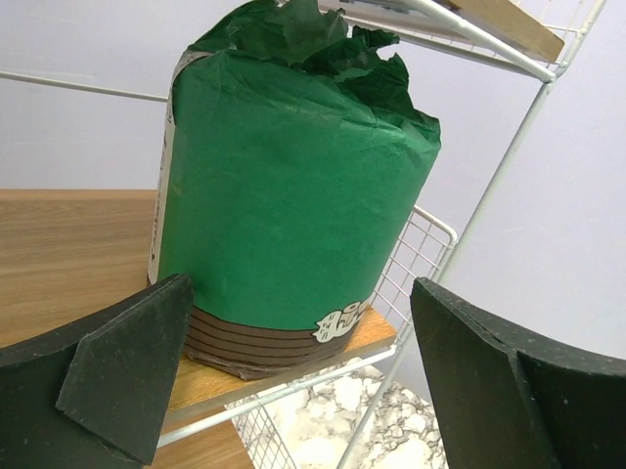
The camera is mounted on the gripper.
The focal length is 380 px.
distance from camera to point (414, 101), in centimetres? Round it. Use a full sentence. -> Point (414, 101) sits 45 cm from the camera.
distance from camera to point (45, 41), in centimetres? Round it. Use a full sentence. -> Point (45, 41) sits 31 cm from the camera.
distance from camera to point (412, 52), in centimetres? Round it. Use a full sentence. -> Point (412, 52) sits 44 cm from the camera.
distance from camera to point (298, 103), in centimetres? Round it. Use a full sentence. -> Point (298, 103) sits 12 cm from the camera.
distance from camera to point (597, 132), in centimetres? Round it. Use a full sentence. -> Point (597, 132) sits 37 cm from the camera.
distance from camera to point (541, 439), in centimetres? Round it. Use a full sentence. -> Point (541, 439) sits 6 cm from the camera.
